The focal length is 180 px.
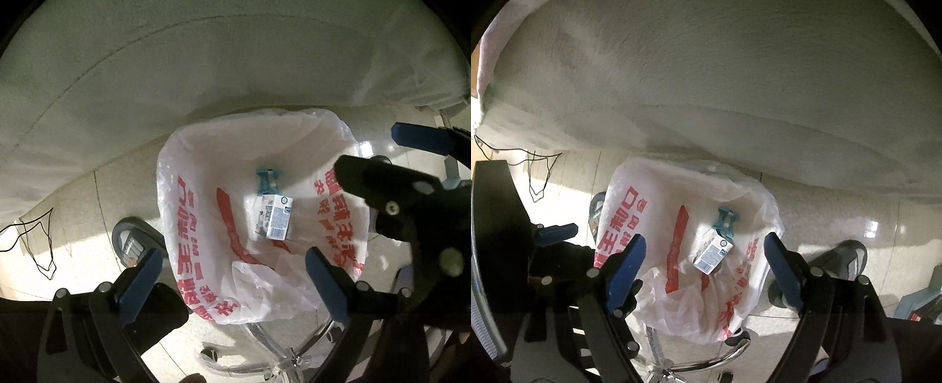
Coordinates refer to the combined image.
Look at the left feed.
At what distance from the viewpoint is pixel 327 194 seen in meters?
0.24

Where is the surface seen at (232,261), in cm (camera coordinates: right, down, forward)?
(-0.2, 10.8, 29.6)

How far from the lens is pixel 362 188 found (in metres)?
0.06

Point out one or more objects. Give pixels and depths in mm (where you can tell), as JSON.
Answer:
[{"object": "grey shoe", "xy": [132, 239], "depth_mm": 311}, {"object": "white plastic bag", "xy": [206, 183]}, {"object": "white bedsheet", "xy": [177, 73], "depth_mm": 91}, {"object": "small white carton", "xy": [275, 220]}, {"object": "thin black wire", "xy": [38, 248]}]

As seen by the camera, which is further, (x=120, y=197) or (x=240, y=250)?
(x=120, y=197)

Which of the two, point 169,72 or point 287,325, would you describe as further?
point 287,325

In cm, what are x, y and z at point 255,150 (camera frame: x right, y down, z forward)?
(3.1, -6.7, 24.7)

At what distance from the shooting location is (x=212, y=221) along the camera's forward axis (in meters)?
0.32

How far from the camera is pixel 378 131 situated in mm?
394

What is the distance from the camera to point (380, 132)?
0.39m

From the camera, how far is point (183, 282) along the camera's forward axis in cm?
16.9

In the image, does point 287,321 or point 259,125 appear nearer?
point 259,125

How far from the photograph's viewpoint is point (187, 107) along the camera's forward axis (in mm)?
141

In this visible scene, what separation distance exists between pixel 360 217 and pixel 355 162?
0.513 feet

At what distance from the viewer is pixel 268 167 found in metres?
0.34

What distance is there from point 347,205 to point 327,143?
0.08 meters

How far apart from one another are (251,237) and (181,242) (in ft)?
0.65

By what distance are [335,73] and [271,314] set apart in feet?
0.86
